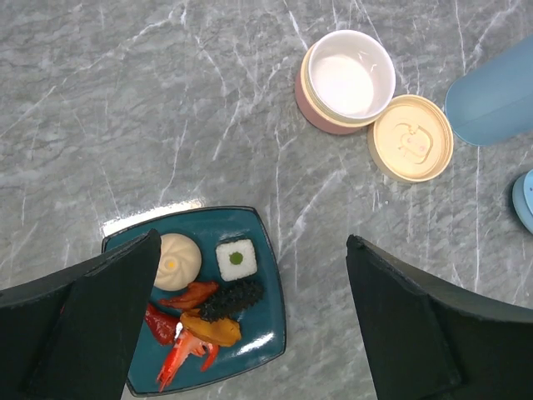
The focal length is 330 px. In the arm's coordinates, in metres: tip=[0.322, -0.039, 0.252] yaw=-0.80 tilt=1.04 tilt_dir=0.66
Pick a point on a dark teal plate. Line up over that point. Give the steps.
Dark teal plate: pixel (210, 227)
Spot straight below the gripper: (225, 246)
Error right in the image ~ -0.018 m
Error up in the image ~ 0.022 m
Image right, in the arm's axes = (cos(yaw), sin(yaw)) = (cos(-0.80), sin(-0.80)) = (0.697, -0.717)
Image up, in the arm's axes = (-sin(yaw), cos(yaw)) = (0.717, 0.697)
Move = error right * image right + error up * image up = -0.018 * (0.697, -0.717) + 0.022 * (0.717, 0.697) = (0.003, 0.028) m
New position = tip + move = (0.322, -0.039) + (0.003, 0.028) = (0.325, -0.011) m
Length of the move = sqrt(0.003**2 + 0.028**2) = 0.028 m
Lined up before moving (within 0.02 m)? 0.028 >= 0.02, so no
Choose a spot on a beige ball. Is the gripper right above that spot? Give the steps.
Beige ball: pixel (180, 262)
Spot straight below the gripper: (225, 246)
Error right in the image ~ -0.046 m
Error up in the image ~ -0.016 m
Image right, in the arm's axes = (cos(yaw), sin(yaw)) = (cos(-0.80), sin(-0.80)) = (0.697, -0.717)
Image up, in the arm's axes = (-sin(yaw), cos(yaw)) = (0.717, 0.697)
Move = error right * image right + error up * image up = -0.046 * (0.697, -0.717) + (-0.016) * (0.717, 0.697) = (-0.044, 0.022) m
New position = tip + move = (0.322, -0.039) + (-0.044, 0.022) = (0.278, -0.017) m
Length of the move = sqrt((-0.044)**2 + 0.022**2) = 0.049 m
Lined up (within 0.02 m)? 0.049 >= 0.02, so no
